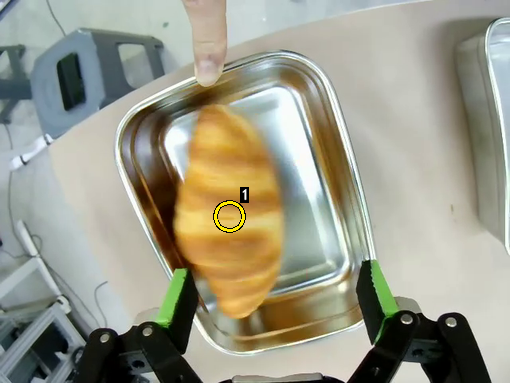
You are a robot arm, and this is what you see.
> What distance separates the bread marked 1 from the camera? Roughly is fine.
16 centimetres
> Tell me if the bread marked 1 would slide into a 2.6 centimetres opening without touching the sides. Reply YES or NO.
NO
